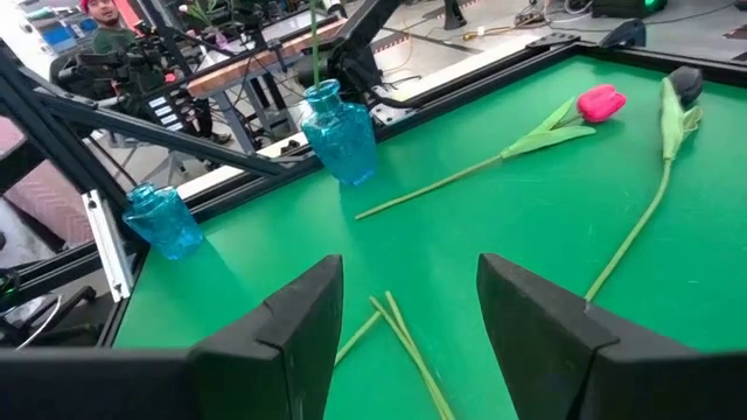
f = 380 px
Looking at a see-through print of this image from behind, is the leaf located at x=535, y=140 to the right or left of the dark tulip located at x=685, y=77?
[A] right
[B] left

A

Which side of the frame, left or right, would you cut away to lose the red-headed artificial tulip located at x=600, y=103 while keeping the vase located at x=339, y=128?
[A] right
[B] left

A

From the camera's own point of view, is the dark tulip located at x=685, y=77 toward its right or left?
[A] left
[B] right

B

Were this image turned on its side counterclockwise, would the leaf be shown above or below the vase?
[A] above
[B] below

A

